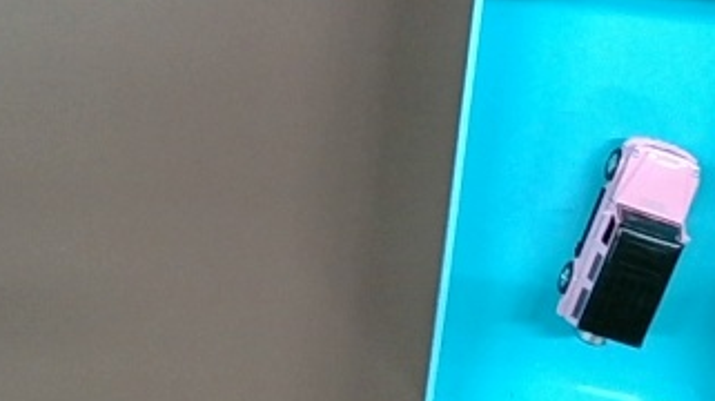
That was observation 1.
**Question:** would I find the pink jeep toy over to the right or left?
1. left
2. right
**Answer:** 2

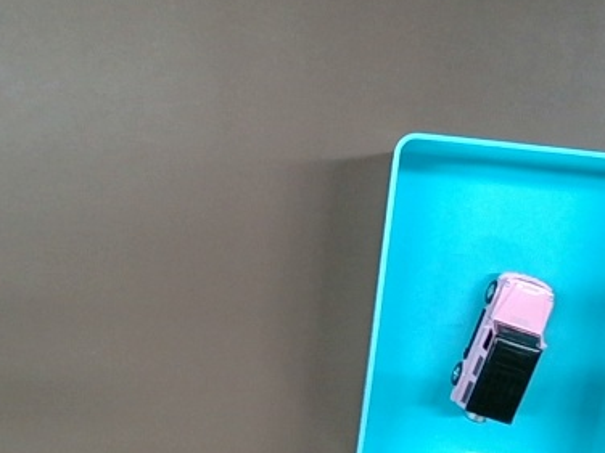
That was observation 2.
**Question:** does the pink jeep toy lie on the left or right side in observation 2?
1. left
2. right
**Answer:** 2

